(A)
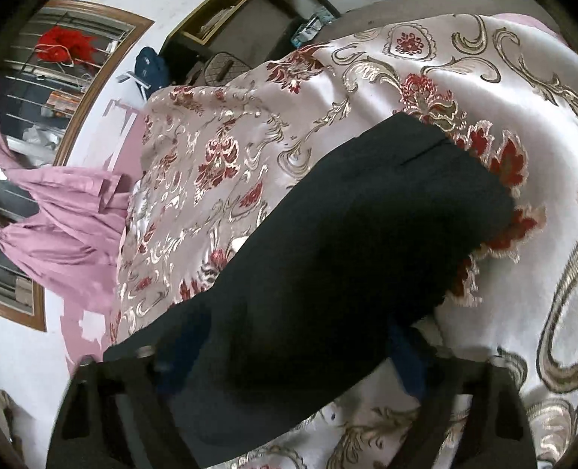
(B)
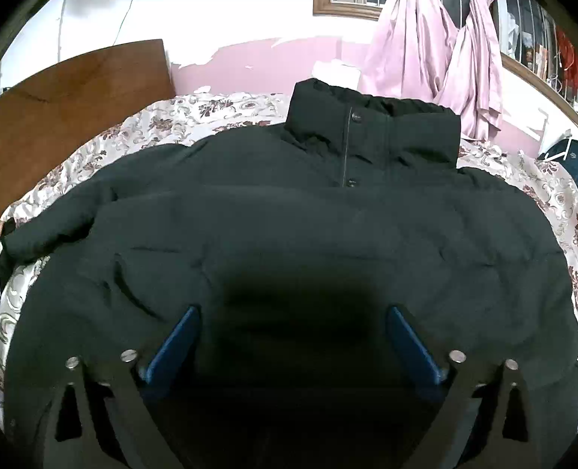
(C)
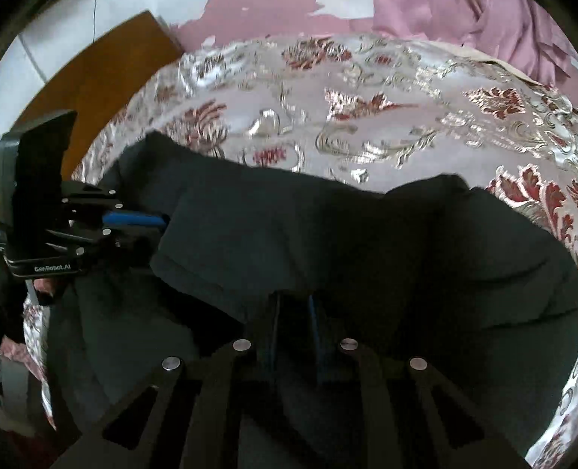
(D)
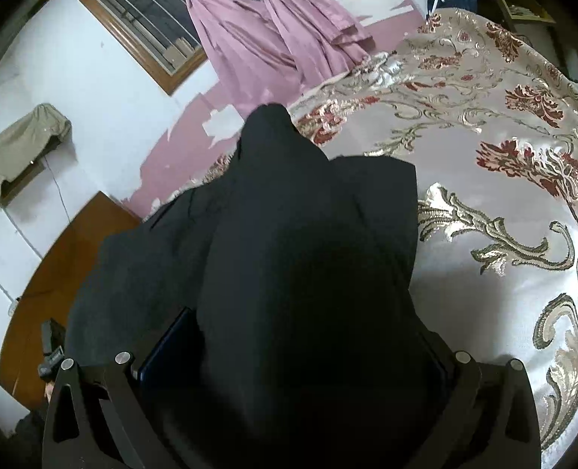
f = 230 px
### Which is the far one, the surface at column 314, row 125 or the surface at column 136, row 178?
surface at column 136, row 178

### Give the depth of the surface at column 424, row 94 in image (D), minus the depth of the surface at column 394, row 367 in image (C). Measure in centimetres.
24.8

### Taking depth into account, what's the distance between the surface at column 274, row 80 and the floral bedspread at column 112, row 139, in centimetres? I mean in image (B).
80.2

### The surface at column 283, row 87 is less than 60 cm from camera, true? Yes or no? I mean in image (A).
Yes

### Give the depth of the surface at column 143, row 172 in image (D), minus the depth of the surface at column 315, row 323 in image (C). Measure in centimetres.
113.5

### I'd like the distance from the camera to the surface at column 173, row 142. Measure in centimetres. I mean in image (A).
70.2

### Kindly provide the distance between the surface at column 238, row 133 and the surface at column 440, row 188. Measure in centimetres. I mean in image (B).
25.1

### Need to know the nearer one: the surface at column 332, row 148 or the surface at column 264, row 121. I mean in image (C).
surface at column 332, row 148

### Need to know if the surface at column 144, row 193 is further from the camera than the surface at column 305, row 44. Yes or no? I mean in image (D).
Yes

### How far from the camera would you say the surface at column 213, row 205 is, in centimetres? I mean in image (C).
15.6

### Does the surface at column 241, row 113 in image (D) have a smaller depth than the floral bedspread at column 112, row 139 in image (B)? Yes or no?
No

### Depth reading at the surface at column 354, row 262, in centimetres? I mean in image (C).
11.8

